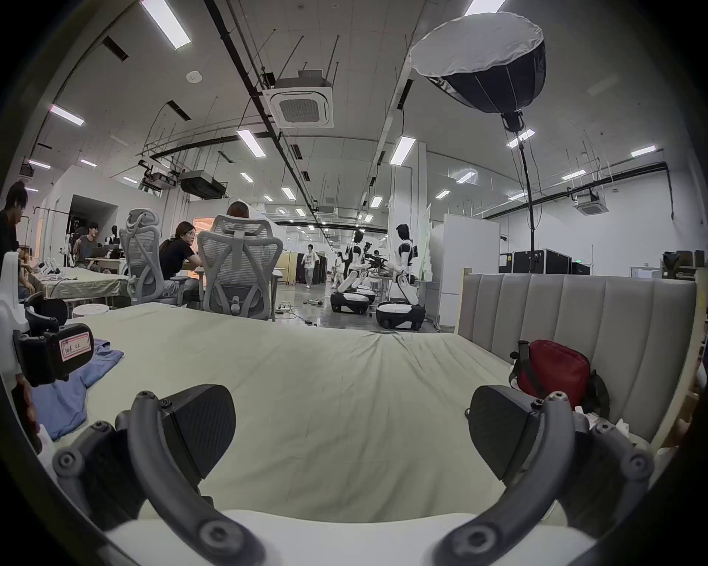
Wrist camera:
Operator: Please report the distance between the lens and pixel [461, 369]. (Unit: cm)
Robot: 61.6 centimeters
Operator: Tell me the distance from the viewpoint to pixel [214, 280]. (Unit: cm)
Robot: 107.2 centimeters
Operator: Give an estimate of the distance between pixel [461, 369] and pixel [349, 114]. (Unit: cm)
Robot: 580.8 centimeters
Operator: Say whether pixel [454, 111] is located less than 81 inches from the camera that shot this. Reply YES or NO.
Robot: NO
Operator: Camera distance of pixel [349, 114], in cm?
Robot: 417.7 centimeters
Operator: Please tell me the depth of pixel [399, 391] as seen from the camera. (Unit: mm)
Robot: 494 millimeters
